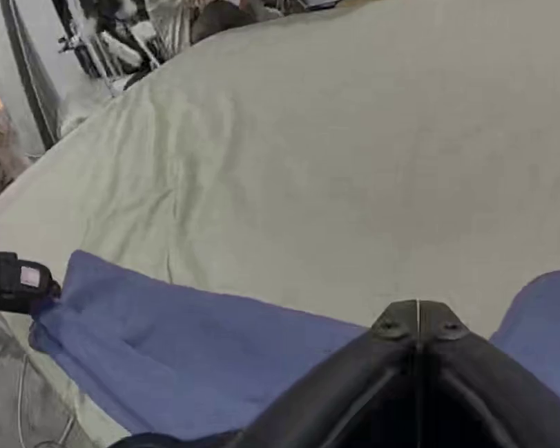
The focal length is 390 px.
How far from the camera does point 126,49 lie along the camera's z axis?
2.858 meters

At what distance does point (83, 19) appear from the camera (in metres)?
2.709

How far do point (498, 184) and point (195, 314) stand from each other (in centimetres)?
27.4

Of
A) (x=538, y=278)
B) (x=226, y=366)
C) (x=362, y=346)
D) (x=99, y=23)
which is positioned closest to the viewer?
(x=362, y=346)

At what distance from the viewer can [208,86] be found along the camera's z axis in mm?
869

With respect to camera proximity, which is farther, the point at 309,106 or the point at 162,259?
the point at 309,106

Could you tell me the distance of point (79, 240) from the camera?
0.543 metres

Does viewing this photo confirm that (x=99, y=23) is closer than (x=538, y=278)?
No

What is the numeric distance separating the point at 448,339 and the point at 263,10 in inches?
75.97

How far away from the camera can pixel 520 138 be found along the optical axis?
12.26 inches

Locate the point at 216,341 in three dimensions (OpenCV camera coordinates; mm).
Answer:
(-51, 88, 297)

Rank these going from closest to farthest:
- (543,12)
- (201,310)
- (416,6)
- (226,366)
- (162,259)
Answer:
1. (226,366)
2. (201,310)
3. (162,259)
4. (543,12)
5. (416,6)

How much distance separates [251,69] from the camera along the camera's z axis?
841 millimetres

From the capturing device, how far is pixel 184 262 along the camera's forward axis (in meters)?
0.406

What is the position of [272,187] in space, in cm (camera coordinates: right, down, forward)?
(-0.9, -4.0, 43.9)

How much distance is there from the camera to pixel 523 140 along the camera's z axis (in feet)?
1.018

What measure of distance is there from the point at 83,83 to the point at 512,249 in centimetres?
450.4

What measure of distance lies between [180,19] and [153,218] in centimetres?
162.0

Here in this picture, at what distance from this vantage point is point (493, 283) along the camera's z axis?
23.3cm

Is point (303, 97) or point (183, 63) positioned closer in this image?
point (303, 97)

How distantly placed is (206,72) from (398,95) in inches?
25.83

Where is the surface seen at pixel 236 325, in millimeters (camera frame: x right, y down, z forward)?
(-36, 77, 301)

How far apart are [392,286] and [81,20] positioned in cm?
335.9
